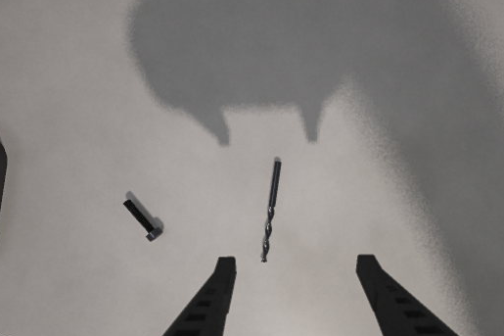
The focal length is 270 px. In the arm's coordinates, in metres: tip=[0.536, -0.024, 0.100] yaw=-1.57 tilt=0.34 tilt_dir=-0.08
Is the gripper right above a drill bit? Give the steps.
Drill bit: pixel (271, 208)
Going straight down, the gripper lands at: (284, 230)
Gap right in the image: about -0.010 m
Gap up in the image: about 0.018 m
Image right, in the arm's axes = (cos(yaw), sin(yaw)) = (cos(-1.57), sin(-1.57)) = (0.001, -1.000)
Image up, in the arm's axes = (-sin(yaw), cos(yaw)) = (1.000, 0.001)
Move = gap right * image right + gap up * image up = -0.010 * (0.001, -1.000) + 0.018 * (1.000, 0.001) = (0.018, 0.010) m
New position = tip + move = (0.536, -0.024) + (0.018, 0.010) = (0.554, -0.014) m
Distance to move = sqrt(0.018^2 + 0.010^2) = 0.021 m
Lined up (within 0.02 m)? 0.021 >= 0.02, so no
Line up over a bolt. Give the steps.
Bolt: pixel (143, 220)
Going straight down, the gripper lands at: (284, 230)
Gap right in the image: about -0.103 m
Gap up in the image: about 0.011 m
Image right, in the arm's axes = (cos(yaw), sin(yaw)) = (cos(-1.57), sin(-1.57)) = (0.001, -1.000)
Image up, in the arm's axes = (-sin(yaw), cos(yaw)) = (1.000, 0.001)
Move = gap right * image right + gap up * image up = -0.103 * (0.001, -1.000) + 0.011 * (1.000, 0.001) = (0.011, 0.103) m
New position = tip + move = (0.536, -0.024) + (0.011, 0.103) = (0.547, 0.079) m
Distance to move = sqrt(0.011^2 + 0.103^2) = 0.104 m
Lined up before moving (within 0.02 m)? 0.104 >= 0.02, so no
